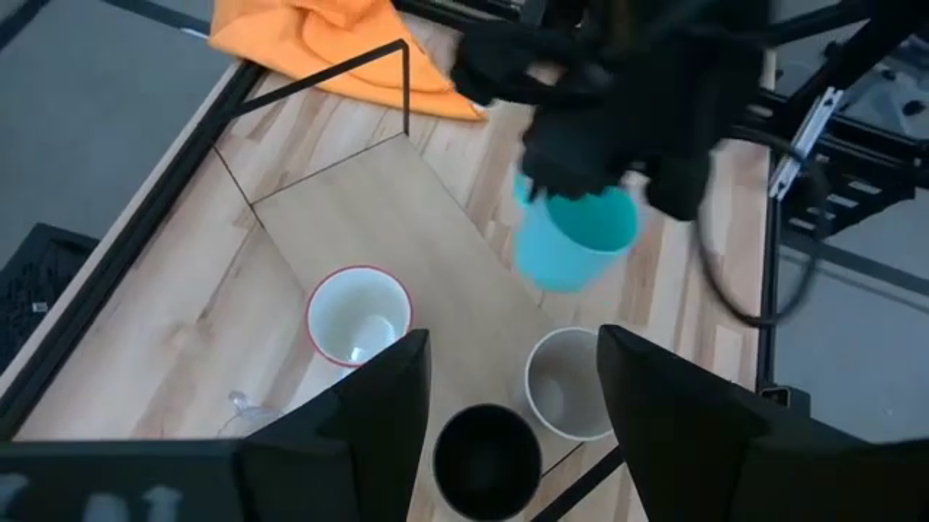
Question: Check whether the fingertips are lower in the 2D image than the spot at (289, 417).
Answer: No

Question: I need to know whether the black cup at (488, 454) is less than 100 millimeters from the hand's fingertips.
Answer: No

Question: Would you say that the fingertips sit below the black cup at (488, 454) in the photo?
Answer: No

